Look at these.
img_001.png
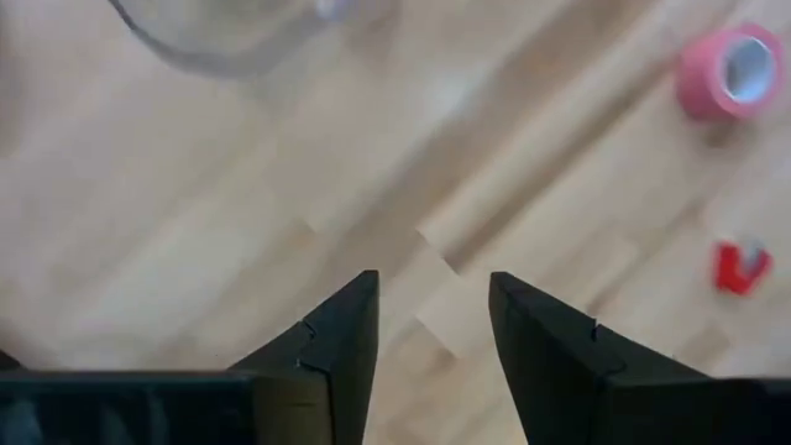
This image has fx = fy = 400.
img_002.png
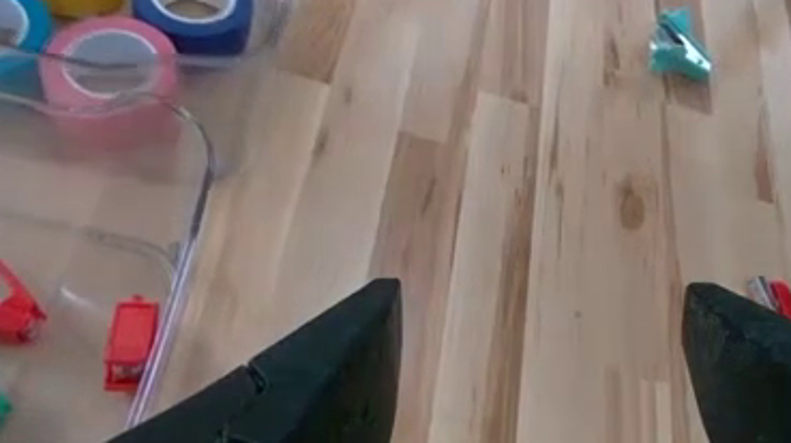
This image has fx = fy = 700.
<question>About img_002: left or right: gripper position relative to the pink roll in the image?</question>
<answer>right</answer>
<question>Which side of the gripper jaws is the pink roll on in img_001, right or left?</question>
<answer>right</answer>
